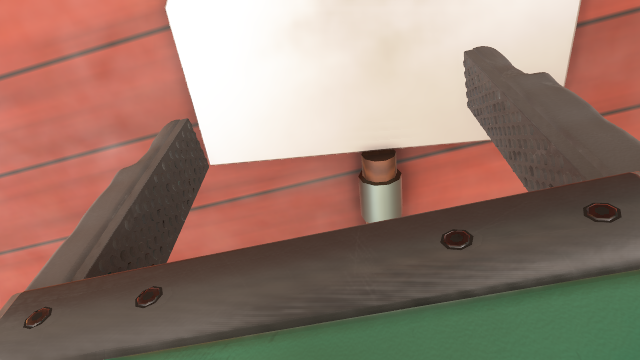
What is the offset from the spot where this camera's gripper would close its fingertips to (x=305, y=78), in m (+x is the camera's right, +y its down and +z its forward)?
(-0.011, -0.031, 0.078)

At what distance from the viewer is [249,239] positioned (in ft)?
1.111

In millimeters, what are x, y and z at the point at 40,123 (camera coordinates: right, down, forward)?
(-180, -36, 292)

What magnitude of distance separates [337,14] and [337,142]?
0.078 metres

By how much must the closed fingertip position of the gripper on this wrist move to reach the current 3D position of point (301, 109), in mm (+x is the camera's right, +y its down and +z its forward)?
(-14, -15, 89)

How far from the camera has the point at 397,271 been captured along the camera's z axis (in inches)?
2.58

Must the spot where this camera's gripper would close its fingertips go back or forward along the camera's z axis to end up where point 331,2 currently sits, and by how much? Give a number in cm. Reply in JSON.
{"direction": "forward", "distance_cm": 5.5}

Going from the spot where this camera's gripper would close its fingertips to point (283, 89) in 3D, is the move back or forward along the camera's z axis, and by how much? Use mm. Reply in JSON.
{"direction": "forward", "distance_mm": 82}

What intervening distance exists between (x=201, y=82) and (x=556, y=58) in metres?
0.202

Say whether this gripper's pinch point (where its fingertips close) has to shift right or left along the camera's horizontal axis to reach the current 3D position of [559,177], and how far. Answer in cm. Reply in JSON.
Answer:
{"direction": "right", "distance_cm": 5.1}

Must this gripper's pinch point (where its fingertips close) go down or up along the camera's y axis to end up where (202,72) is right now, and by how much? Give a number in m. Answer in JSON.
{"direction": "up", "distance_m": 0.035}

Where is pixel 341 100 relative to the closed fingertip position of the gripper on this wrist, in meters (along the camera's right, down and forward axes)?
(0.010, -0.020, 0.085)

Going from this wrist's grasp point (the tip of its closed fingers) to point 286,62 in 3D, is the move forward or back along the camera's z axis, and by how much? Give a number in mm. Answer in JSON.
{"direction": "forward", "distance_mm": 73}

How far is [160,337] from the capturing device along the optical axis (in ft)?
0.218

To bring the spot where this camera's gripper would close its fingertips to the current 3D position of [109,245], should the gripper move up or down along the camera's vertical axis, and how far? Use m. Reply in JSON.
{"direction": "down", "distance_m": 0.044}

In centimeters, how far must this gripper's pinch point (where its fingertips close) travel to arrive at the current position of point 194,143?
5.5

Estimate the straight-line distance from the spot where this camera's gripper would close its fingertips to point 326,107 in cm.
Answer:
8.9

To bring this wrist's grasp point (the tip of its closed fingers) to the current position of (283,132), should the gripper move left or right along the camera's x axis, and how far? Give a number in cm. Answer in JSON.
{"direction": "left", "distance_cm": 2.6}

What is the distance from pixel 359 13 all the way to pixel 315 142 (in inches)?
3.22

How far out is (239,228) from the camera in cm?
33.3
